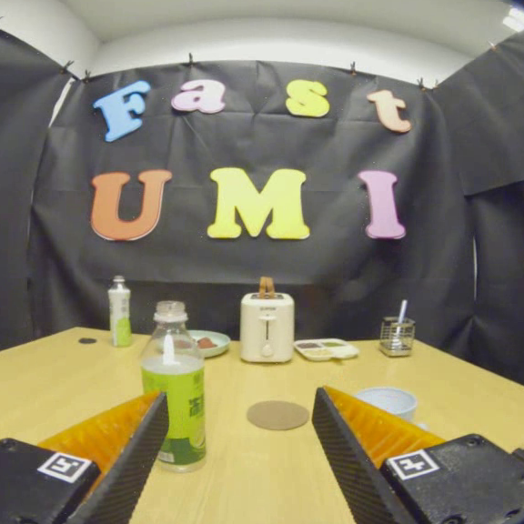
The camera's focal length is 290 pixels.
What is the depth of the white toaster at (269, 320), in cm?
67.0
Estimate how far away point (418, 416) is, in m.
0.323
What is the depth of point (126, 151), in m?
1.026
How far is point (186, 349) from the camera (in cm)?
25.6
